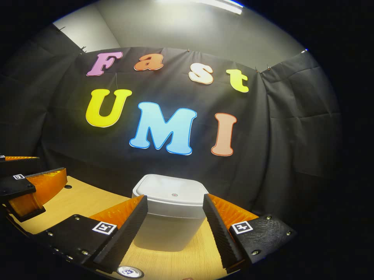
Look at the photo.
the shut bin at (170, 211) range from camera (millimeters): 222
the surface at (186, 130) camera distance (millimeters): 693
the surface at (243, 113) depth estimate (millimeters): 810
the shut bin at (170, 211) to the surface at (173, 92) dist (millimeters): 709
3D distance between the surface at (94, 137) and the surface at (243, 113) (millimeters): 1007
